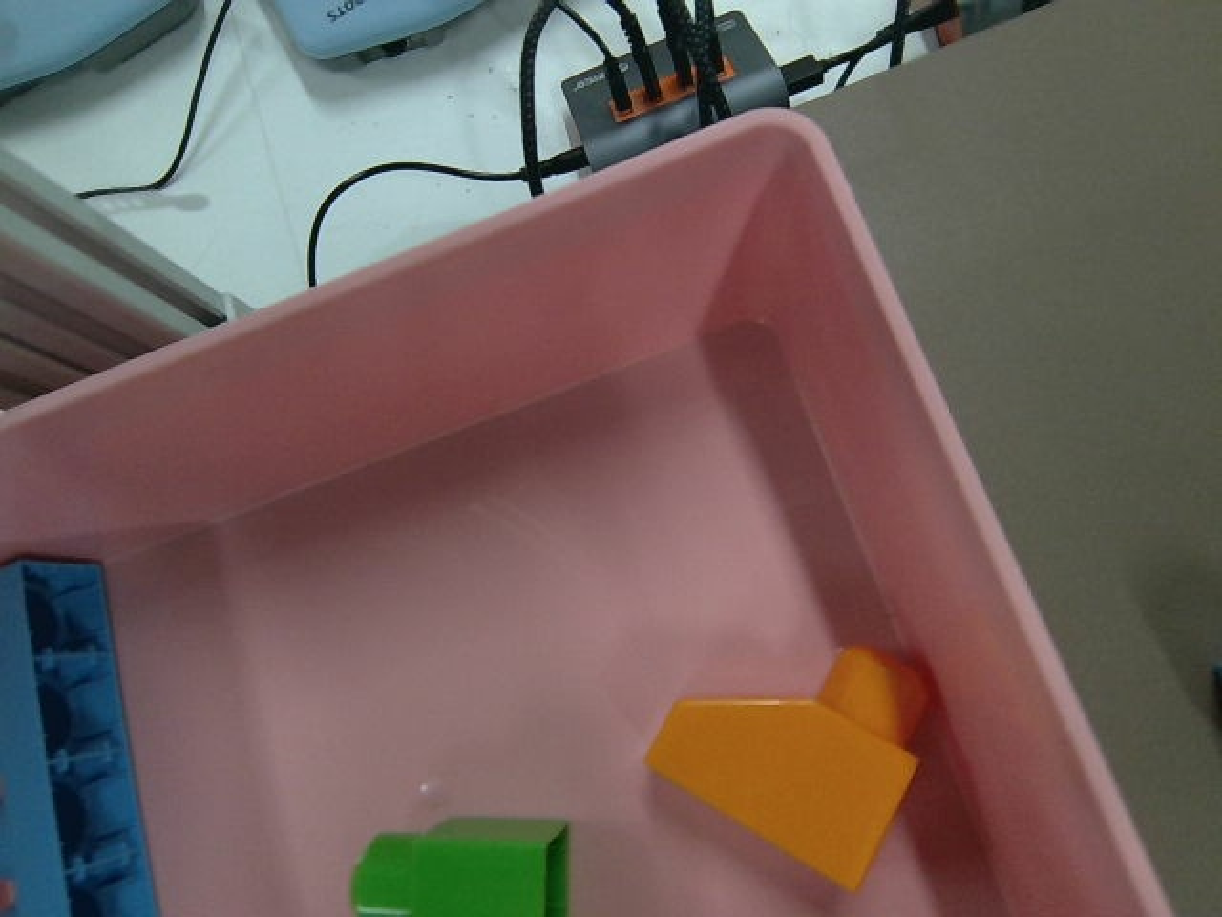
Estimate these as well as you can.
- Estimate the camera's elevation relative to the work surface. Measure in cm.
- Roughly 28.2 cm.
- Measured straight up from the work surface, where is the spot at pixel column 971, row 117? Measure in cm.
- Roughly 0.0 cm.
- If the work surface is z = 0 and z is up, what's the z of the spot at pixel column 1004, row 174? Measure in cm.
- Roughly 0.0 cm.
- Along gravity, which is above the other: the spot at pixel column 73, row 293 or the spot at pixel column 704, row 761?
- The spot at pixel column 73, row 293.
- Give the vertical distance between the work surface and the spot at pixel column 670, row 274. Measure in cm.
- Roughly 5.0 cm.
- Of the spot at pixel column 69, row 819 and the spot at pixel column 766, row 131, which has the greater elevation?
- The spot at pixel column 766, row 131.
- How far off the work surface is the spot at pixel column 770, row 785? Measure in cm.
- Roughly 3.3 cm.
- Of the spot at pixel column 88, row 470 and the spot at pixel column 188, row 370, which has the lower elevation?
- The spot at pixel column 88, row 470.
